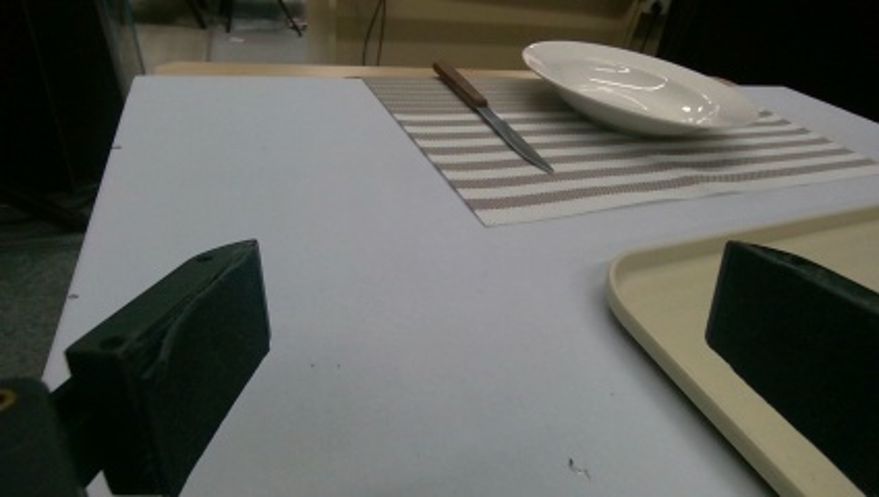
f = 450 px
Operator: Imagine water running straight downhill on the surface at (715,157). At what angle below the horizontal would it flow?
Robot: ~1 degree
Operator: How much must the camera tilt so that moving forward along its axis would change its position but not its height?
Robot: ~37 degrees
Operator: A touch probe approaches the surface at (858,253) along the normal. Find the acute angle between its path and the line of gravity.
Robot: ~2 degrees
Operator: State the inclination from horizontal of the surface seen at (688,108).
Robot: ~23 degrees
